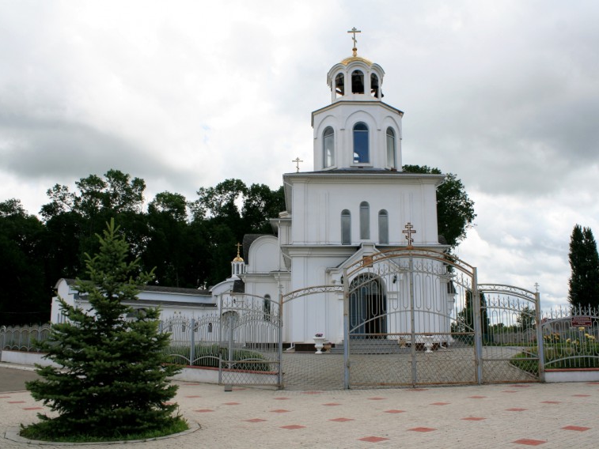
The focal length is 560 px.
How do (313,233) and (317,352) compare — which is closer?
(317,352)

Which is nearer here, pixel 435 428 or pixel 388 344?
pixel 435 428

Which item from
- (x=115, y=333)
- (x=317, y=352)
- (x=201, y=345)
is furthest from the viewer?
(x=317, y=352)

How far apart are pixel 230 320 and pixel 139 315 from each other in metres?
6.08

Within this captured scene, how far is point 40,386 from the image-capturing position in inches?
302

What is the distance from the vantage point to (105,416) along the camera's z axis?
24.8 ft

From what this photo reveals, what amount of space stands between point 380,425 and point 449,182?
4315 centimetres

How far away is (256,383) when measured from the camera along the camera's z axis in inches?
555

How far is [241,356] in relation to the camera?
14626 millimetres

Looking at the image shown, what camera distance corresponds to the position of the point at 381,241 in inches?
1084

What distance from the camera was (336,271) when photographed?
25.8 meters

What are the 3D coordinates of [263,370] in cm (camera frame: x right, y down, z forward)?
(-91, 373, 1437)

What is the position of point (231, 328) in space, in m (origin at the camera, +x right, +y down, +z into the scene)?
(-1.69, 2.59, 14.01)

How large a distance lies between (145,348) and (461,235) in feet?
147

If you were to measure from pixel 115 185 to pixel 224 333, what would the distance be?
45.4 m

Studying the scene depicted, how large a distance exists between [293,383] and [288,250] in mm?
12959

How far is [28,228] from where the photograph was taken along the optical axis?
2164 inches

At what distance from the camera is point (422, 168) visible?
4900 cm

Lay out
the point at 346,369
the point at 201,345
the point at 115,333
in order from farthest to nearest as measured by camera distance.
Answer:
the point at 201,345, the point at 346,369, the point at 115,333

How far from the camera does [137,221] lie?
54.8 meters

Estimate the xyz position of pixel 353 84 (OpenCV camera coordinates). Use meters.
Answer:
(2.94, -7.66, 30.58)

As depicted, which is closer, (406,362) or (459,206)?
(406,362)

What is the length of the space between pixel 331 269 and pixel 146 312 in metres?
18.2
